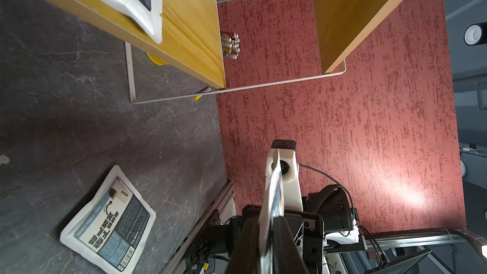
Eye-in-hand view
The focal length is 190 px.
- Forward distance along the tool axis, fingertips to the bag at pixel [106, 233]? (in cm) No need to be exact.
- 9 centimeters
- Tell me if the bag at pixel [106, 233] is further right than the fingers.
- nope
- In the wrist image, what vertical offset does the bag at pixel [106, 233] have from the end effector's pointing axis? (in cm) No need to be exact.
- down 14 centimeters
